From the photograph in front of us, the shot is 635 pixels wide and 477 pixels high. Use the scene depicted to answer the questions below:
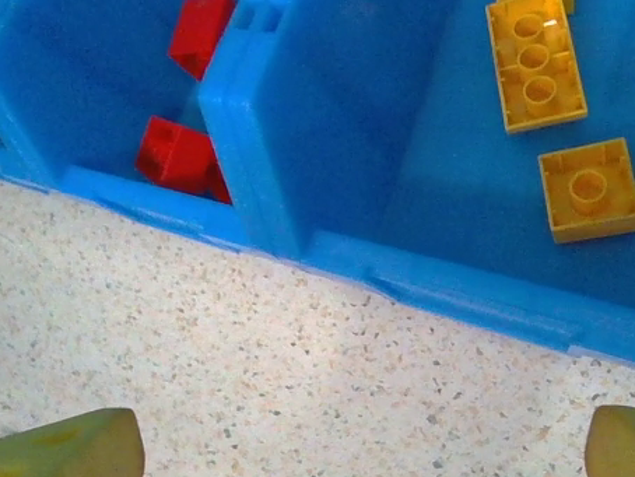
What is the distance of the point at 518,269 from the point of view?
0.221m

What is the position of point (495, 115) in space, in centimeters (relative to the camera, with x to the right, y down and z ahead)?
(8.2, -5.6, 24.5)

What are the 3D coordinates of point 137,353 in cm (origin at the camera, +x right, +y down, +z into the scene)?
(-9.7, 6.2, 30.4)

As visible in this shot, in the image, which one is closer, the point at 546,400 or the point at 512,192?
the point at 546,400

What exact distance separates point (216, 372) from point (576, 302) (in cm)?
18.0

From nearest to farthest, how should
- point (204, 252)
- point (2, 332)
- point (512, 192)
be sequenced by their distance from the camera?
1. point (512, 192)
2. point (204, 252)
3. point (2, 332)

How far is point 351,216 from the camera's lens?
232mm

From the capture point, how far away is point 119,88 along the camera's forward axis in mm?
300

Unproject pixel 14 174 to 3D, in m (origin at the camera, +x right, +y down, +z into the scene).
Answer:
(-0.165, -0.035, 0.308)

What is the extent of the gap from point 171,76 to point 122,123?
43 millimetres

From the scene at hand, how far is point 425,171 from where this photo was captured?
0.253m

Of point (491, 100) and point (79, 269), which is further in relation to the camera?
point (79, 269)

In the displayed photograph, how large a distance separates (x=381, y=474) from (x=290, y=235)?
0.108m

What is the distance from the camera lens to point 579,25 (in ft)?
0.785

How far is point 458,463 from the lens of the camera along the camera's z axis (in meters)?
0.213

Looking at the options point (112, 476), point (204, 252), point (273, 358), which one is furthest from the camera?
point (204, 252)

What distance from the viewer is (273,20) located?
174mm

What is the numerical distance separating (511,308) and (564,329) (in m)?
0.017

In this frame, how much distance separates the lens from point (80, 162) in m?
0.290

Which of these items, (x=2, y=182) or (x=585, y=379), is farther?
(x=2, y=182)

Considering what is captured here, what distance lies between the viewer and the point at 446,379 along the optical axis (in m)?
0.225

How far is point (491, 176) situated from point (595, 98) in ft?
0.179

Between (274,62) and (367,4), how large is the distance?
0.191ft
